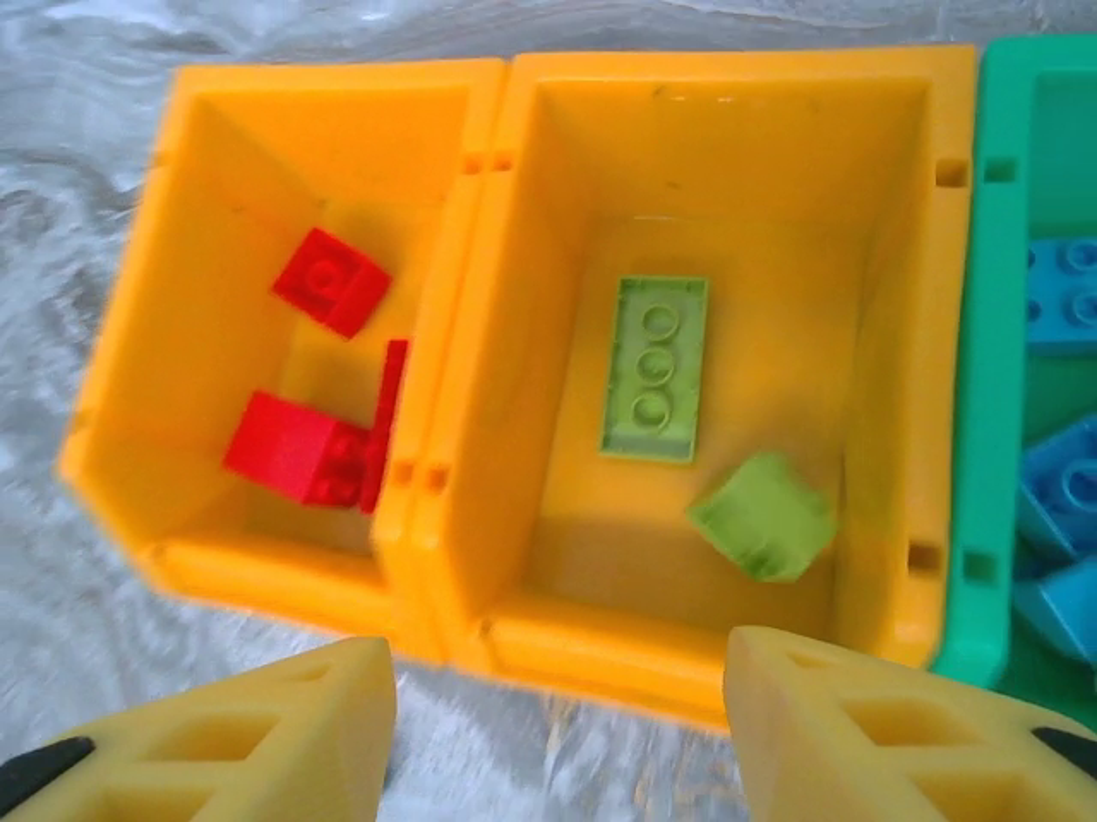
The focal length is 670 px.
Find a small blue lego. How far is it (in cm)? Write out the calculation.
Pixel: (1060, 264)
Edge pixels: (1061, 240), (1061, 353)
Apparent span = 353 − 240 = 113 px
True span ≈ 3.3 cm
Distance = focal length × true span / apparent span = 670 × 3.3 / 113 = 19.6 cm
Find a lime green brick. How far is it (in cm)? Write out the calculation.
Pixel: (763, 518)
Edge pixels: (726, 479), (810, 563)
Apparent span = √((810 − 726)² + (563 − 479)²) = 119 px
True span ≈ 3.4 cm
Distance = focal length × true span / apparent span = 670 × 3.4 / 119 = 19.1 cm
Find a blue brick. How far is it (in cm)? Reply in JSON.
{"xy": [1056, 603], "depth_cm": 16.5}
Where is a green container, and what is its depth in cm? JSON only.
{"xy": [1019, 394], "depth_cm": 13.9}
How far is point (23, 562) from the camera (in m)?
0.299
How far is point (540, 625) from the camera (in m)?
0.189
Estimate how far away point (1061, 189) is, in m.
0.183
